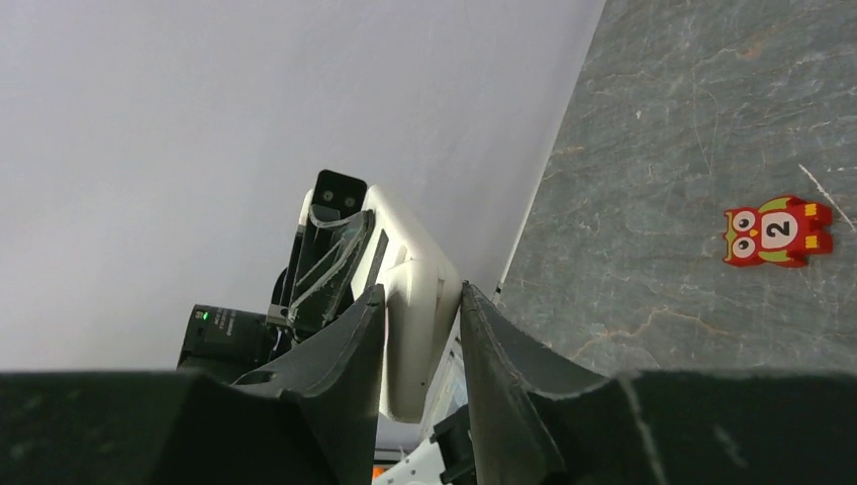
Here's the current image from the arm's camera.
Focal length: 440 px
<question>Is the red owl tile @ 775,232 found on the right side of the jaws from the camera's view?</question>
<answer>Yes.</answer>
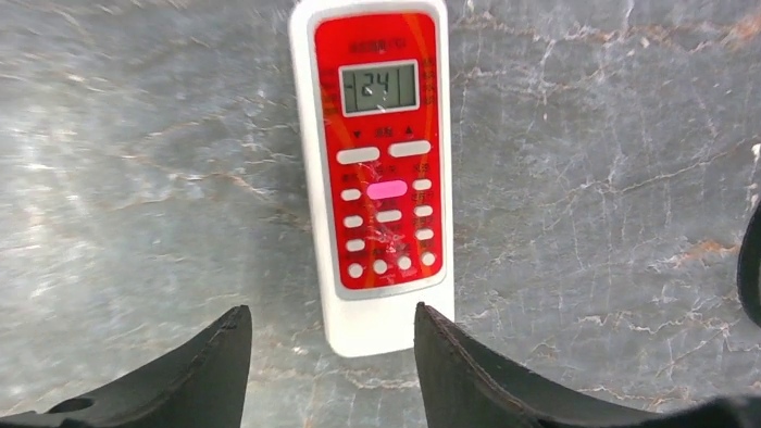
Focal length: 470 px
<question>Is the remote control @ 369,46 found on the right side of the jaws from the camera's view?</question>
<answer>Yes.</answer>
